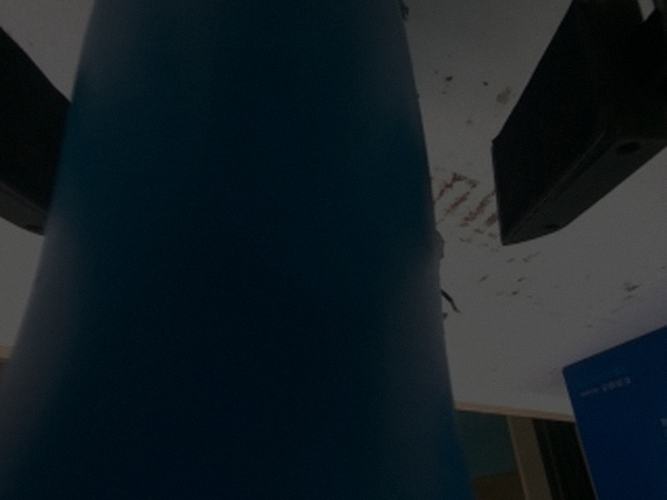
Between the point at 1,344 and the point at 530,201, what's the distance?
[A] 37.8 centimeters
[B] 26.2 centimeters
[A] 37.8 centimeters
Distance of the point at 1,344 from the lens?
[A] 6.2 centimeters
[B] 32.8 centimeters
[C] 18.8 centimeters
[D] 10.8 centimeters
[B] 32.8 centimeters
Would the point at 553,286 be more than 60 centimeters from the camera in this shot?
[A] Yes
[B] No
[B] No
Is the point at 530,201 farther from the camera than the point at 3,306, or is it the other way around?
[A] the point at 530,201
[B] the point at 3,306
[B] the point at 3,306
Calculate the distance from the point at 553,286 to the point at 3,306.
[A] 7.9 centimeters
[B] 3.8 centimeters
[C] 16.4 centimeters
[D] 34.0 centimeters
[D] 34.0 centimeters
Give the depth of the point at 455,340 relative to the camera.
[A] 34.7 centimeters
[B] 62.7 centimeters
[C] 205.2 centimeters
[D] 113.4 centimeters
[A] 34.7 centimeters
